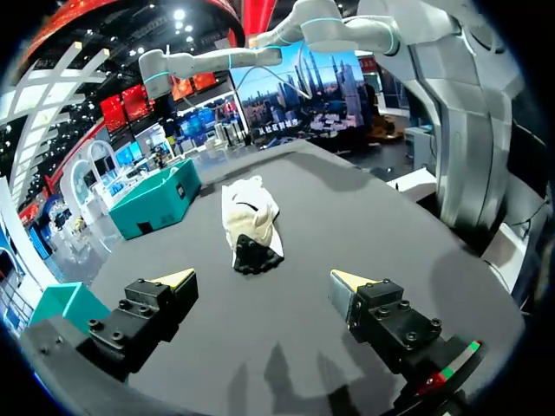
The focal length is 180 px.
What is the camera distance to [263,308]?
0.766 ft

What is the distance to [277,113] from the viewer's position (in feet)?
8.335

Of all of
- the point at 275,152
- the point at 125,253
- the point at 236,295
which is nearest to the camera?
the point at 236,295

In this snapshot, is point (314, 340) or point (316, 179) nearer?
point (314, 340)

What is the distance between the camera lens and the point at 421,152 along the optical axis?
33.02 inches

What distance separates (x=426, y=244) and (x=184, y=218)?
65.5 cm

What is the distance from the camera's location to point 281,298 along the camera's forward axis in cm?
24.1

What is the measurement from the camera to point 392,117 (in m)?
3.717

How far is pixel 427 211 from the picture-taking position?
0.273 m

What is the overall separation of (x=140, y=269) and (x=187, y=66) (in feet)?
2.273

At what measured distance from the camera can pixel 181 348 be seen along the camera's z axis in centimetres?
18.5

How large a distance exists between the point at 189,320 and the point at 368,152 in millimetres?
3298

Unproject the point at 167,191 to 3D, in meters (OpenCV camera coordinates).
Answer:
(-0.328, -0.045, 0.520)

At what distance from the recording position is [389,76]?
3.088 meters

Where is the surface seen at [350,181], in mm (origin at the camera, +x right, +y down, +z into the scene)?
(220, -68, 469)

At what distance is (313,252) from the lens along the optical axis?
30.2 centimetres

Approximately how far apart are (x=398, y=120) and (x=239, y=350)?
17.318 feet

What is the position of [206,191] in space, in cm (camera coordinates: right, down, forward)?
(-27.1, -6.4, 74.7)

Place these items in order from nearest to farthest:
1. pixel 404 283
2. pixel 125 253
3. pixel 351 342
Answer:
1. pixel 351 342
2. pixel 404 283
3. pixel 125 253

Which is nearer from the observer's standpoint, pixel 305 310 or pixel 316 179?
pixel 305 310

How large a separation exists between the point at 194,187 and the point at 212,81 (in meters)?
5.093

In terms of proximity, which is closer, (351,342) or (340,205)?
(351,342)

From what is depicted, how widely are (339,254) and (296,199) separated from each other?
8.72 inches
